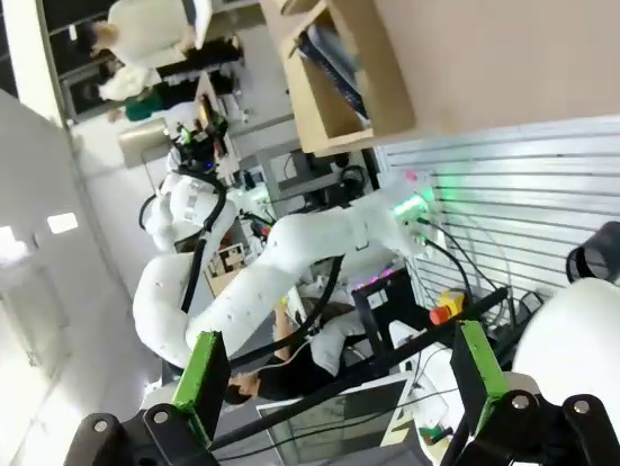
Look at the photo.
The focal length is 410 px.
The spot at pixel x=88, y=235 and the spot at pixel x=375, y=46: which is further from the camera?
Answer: the spot at pixel x=88, y=235
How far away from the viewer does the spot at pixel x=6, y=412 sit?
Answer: about 157 cm
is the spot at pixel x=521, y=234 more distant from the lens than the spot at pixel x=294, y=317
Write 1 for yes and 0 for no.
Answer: 0
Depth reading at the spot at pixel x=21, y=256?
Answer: about 267 cm
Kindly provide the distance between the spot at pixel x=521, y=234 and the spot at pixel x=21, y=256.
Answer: about 332 cm
